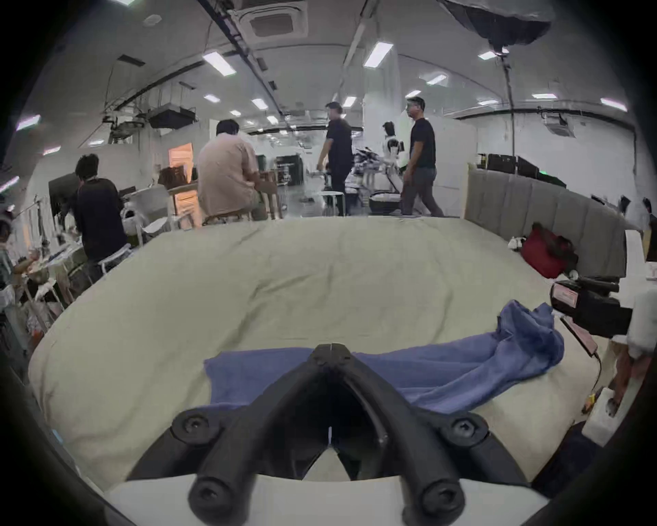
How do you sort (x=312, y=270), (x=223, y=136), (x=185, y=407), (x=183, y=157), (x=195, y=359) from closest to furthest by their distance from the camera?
(x=185, y=407), (x=195, y=359), (x=312, y=270), (x=223, y=136), (x=183, y=157)

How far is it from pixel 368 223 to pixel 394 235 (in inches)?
7.22

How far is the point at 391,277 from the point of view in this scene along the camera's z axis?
1.537 feet

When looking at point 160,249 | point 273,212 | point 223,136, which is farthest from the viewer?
point 273,212

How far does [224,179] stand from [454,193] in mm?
3347

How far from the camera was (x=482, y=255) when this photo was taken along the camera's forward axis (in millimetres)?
583

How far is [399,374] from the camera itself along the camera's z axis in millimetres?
220

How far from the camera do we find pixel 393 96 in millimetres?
4147

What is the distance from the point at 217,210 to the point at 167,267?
85.2 centimetres

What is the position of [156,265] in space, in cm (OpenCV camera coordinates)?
(-63.7, 0.8, 53.6)

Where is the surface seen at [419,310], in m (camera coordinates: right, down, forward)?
(0.180, 0.094, 0.354)

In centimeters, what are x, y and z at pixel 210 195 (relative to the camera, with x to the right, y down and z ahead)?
(-83.8, -48.4, 116.0)

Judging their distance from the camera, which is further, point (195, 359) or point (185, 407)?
point (195, 359)

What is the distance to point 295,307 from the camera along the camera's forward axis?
37.3 centimetres

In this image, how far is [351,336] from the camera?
1.000ft

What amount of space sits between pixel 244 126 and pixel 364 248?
841.0 cm

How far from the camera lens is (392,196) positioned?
283.5cm

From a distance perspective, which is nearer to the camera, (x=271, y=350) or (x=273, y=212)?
(x=271, y=350)

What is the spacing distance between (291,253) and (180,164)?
7433 millimetres

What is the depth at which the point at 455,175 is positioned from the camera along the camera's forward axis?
2601 millimetres

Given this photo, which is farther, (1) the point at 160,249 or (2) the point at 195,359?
(1) the point at 160,249

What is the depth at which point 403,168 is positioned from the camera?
9.327ft

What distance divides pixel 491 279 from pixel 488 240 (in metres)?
0.439
